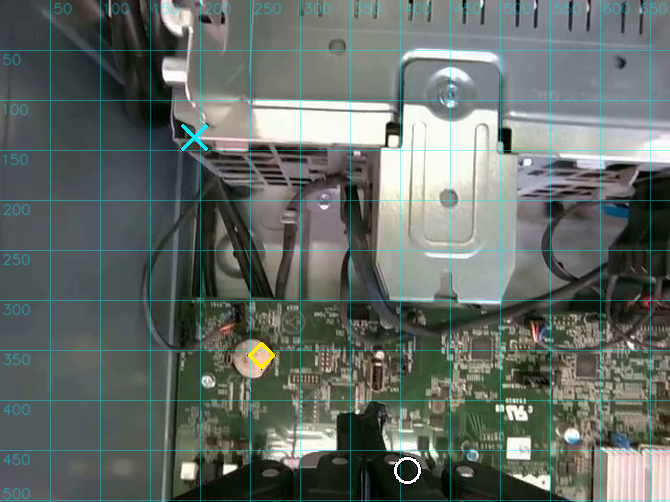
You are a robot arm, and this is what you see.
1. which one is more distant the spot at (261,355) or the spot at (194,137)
spot at (261,355)
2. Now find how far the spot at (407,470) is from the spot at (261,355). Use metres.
0.126
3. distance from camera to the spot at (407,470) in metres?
0.103
